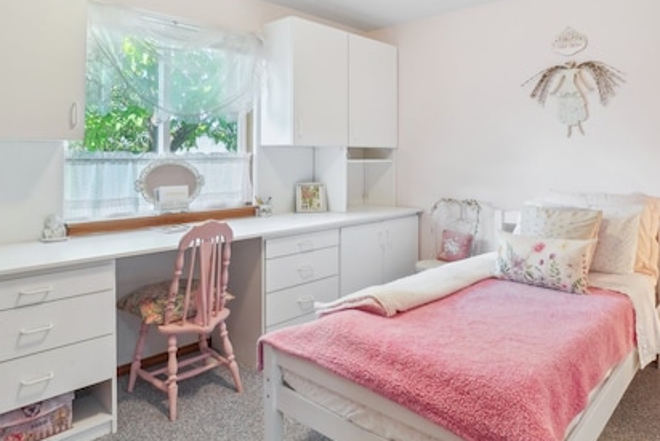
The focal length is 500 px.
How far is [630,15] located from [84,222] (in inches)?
134

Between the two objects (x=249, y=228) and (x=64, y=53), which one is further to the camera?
(x=249, y=228)

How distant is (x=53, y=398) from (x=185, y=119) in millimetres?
1733

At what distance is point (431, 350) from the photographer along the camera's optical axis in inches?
64.5

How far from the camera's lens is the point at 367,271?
3.63 metres

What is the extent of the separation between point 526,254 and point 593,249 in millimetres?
348

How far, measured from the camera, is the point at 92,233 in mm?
2855

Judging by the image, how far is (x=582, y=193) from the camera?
3.02 m

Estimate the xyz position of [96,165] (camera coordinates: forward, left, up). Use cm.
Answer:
(293, 131, 31)

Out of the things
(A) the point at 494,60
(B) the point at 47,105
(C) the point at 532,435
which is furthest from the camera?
(A) the point at 494,60

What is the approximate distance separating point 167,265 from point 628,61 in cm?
308

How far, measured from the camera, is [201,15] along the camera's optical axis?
127 inches

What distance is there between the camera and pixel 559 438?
1406 millimetres

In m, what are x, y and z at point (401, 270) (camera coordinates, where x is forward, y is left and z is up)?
(3.96, -0.58, -0.39)

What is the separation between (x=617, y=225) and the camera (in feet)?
8.44

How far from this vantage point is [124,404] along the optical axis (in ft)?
8.68

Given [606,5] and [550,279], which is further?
[606,5]

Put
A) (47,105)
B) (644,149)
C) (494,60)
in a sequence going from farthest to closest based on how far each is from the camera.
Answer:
(494,60)
(644,149)
(47,105)

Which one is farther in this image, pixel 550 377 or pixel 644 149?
pixel 644 149

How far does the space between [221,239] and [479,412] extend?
1.58 meters

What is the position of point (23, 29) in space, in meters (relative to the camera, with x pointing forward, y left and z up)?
(2.24, 1.32, 0.83)

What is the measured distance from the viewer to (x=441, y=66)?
385 cm

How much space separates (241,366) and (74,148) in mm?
1568
